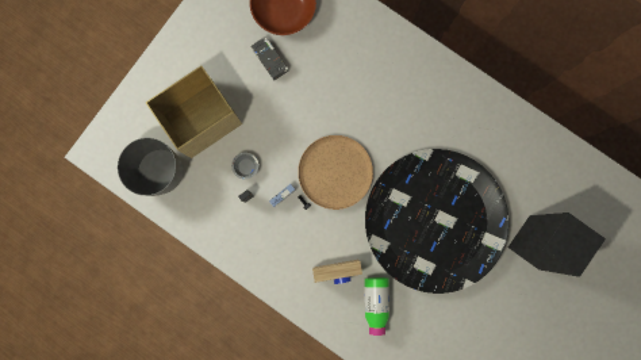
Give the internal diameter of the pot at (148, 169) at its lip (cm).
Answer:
10 cm
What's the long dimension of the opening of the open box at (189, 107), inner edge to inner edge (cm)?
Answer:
11 cm
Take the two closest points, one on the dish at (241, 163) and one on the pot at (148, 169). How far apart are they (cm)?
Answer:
9 cm
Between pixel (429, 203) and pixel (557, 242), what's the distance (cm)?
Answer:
25 cm
